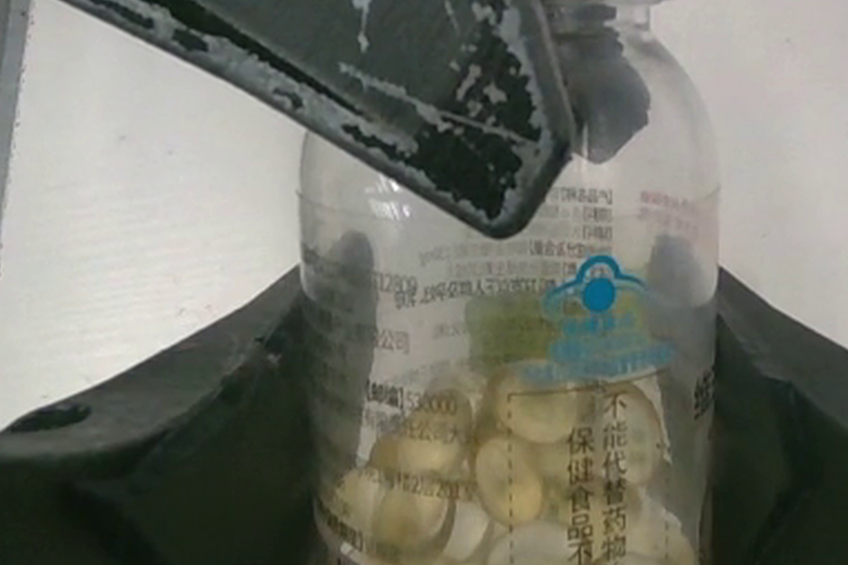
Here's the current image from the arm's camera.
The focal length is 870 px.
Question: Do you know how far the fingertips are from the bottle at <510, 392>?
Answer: 0.060 meters

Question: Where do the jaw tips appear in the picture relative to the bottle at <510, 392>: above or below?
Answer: above

